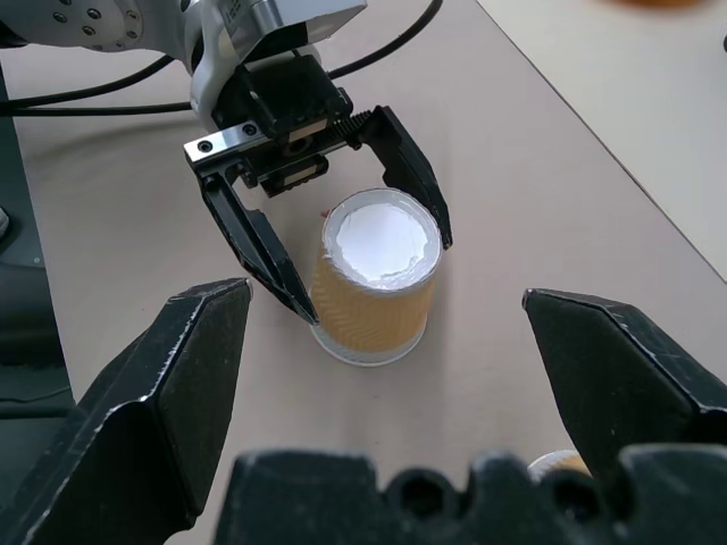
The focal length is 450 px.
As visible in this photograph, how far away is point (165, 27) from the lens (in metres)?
0.23

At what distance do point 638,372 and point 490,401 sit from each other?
18.8 centimetres

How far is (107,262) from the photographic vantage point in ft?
0.85

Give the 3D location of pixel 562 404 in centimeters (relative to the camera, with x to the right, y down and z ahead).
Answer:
(4.1, 2.7, 8.9)

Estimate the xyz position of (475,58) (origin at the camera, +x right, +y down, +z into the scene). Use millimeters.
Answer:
(97, -177, 375)

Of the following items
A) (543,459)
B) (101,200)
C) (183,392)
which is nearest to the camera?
(183,392)

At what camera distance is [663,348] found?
2.61 inches

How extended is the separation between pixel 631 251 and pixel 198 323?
0.31 m

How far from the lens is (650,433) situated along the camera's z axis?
6.5 centimetres

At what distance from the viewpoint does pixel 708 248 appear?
0.992 ft

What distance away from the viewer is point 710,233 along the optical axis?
12.16 inches

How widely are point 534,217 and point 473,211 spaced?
4.3 centimetres

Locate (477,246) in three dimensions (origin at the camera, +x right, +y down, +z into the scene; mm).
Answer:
(75, -14, 287)

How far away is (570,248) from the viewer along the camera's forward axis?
0.966 feet

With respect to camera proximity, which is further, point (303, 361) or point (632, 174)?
point (632, 174)

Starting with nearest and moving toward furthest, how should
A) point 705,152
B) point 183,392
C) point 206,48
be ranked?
1. point 183,392
2. point 206,48
3. point 705,152

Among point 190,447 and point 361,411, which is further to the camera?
point 361,411

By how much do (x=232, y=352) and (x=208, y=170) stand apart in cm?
11.3

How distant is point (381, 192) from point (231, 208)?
0.07 meters

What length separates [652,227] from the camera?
0.31 metres

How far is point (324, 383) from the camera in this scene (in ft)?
0.79

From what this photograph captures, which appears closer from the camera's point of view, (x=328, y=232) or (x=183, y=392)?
(x=183, y=392)

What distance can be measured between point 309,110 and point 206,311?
0.14m
